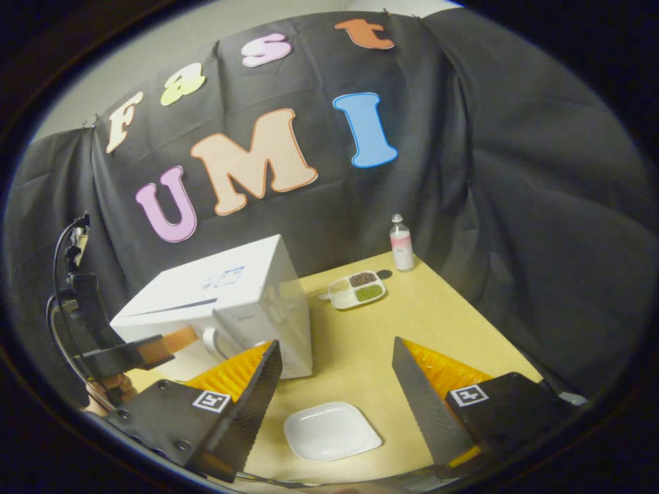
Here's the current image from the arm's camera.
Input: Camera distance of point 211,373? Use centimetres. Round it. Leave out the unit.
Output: 9
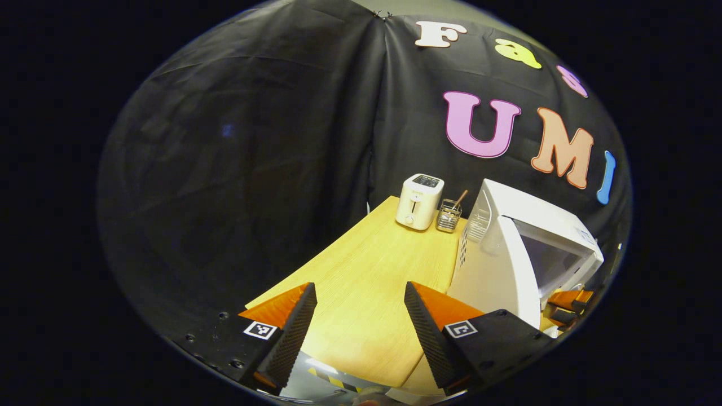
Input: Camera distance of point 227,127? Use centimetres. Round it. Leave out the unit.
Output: 29
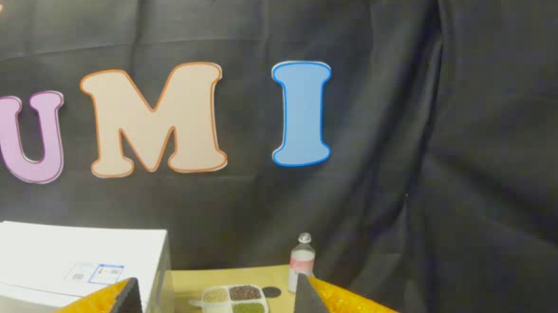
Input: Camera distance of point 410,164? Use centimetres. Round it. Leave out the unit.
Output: 88
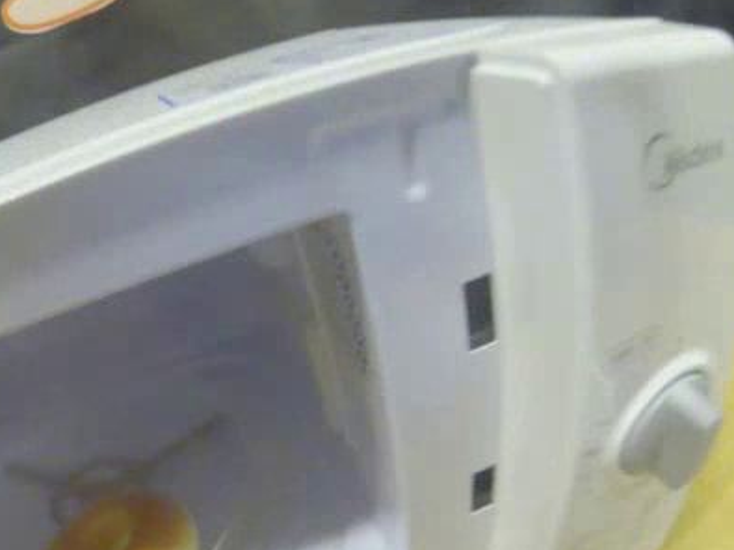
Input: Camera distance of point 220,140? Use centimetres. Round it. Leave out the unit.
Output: 12
